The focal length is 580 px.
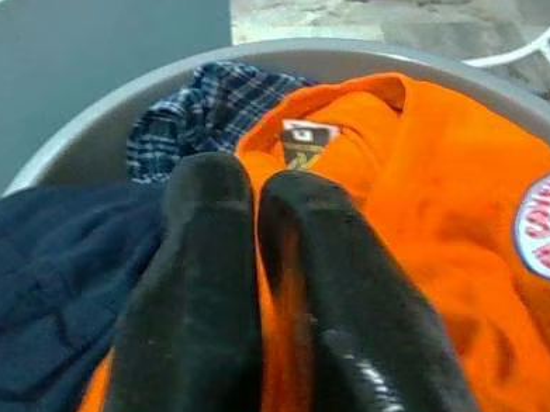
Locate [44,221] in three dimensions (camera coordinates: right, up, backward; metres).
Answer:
(-0.101, -0.007, -0.242)

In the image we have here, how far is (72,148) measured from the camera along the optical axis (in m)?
0.287

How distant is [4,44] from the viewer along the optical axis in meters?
0.284

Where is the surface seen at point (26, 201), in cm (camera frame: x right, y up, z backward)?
(-11.3, 0.2, -25.1)

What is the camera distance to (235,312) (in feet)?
0.203

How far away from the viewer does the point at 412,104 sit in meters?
0.272

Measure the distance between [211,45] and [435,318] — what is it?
376 millimetres

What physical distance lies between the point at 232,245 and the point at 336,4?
1337 millimetres

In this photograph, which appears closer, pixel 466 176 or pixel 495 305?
pixel 495 305

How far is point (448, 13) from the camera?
1.295 metres

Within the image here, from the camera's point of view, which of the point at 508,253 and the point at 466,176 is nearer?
the point at 508,253

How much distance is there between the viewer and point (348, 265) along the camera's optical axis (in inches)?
2.80

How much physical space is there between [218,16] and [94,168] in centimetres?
16.7

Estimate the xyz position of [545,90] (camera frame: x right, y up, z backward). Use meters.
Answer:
(0.518, 0.224, -1.134)

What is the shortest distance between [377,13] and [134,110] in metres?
1.098

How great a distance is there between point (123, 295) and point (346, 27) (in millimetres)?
1158

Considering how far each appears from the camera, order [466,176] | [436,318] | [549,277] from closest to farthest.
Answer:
[436,318] → [549,277] → [466,176]

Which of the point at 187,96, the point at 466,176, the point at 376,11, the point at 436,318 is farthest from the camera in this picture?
the point at 376,11

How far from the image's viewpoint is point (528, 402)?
14.2cm

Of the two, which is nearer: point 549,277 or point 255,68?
point 549,277

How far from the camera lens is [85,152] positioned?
295 millimetres

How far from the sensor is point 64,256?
22.0cm

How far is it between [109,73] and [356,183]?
182 mm
